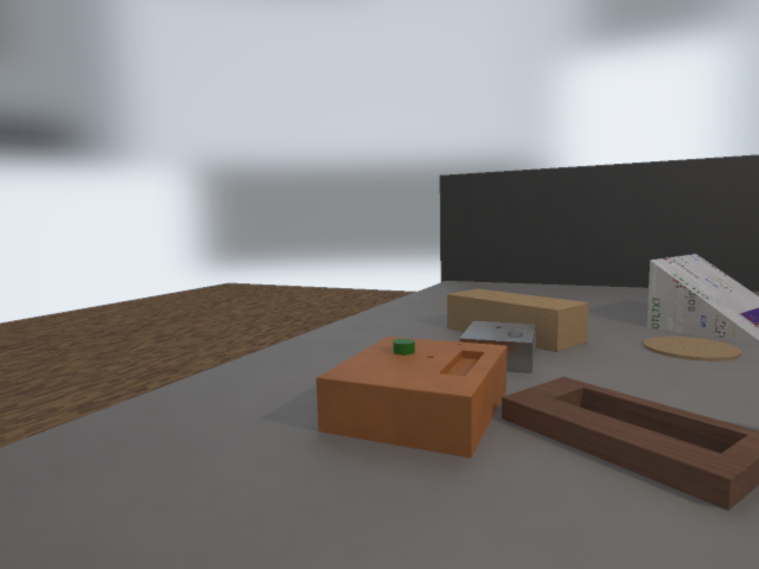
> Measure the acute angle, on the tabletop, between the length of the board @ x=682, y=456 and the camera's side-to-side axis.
55°
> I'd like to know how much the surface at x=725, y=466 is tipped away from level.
0°
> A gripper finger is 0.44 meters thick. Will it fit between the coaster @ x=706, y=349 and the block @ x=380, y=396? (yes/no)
No
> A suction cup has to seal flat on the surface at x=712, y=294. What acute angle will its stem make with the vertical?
34°
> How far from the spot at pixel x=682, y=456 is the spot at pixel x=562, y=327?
0.29 meters
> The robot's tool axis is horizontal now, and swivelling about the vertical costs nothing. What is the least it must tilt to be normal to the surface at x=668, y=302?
0°
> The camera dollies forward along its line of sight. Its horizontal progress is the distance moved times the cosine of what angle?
8°
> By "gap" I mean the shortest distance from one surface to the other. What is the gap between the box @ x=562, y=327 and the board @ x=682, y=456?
0.14 meters
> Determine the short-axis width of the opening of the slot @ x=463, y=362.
0.02 meters
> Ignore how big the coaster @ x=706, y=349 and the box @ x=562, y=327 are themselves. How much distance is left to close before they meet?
0.06 meters
